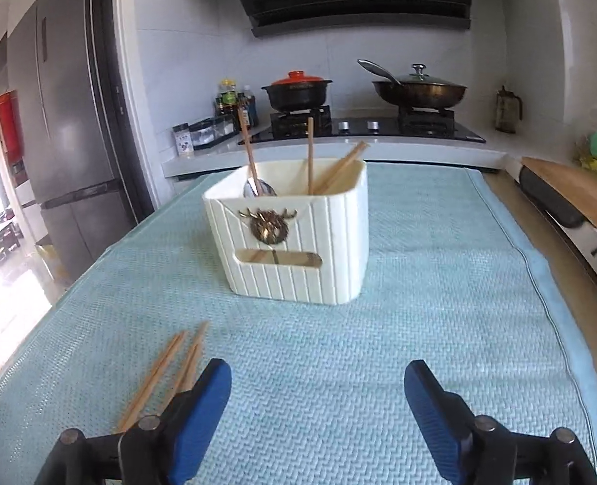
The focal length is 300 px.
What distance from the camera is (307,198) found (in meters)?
0.257

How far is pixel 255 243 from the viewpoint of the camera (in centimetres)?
30.0

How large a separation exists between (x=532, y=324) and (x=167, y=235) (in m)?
0.595

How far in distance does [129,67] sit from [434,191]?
91.6cm

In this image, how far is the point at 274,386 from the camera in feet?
0.778

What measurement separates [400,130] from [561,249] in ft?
2.072

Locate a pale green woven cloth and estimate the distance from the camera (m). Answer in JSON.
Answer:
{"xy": [321, 432], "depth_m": 0.192}

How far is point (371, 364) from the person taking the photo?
0.796 ft

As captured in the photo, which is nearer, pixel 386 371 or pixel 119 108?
pixel 386 371

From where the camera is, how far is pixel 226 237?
309mm

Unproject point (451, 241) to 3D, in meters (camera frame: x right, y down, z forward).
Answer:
(0.223, -0.007, 0.399)

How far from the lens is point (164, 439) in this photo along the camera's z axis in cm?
6.1

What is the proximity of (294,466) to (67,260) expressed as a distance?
5.747ft

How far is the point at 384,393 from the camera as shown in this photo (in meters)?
0.214

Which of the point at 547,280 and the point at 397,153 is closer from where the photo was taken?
the point at 547,280

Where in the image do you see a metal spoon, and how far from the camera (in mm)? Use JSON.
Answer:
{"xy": [259, 187], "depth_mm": 385}

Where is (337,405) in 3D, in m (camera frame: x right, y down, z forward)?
(0.030, 0.129, 0.212)

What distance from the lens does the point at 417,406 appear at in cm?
8.8

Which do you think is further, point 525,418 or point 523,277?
point 523,277
